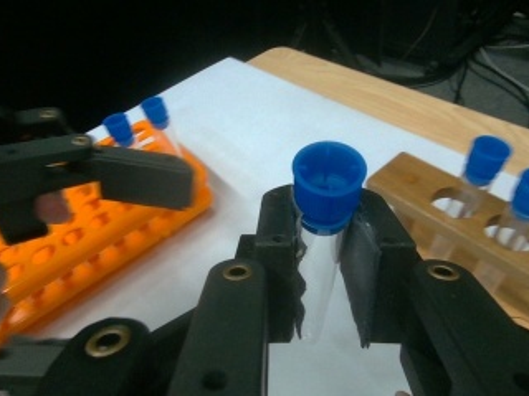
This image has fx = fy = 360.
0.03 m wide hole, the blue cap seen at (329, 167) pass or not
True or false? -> True
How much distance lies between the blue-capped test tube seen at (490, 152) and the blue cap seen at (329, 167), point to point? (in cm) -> 11.5 cm
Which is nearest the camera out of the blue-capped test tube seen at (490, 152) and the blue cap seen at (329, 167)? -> The blue cap
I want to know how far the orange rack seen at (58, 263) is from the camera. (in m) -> 0.251 m
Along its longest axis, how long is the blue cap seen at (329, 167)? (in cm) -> 2.0 cm
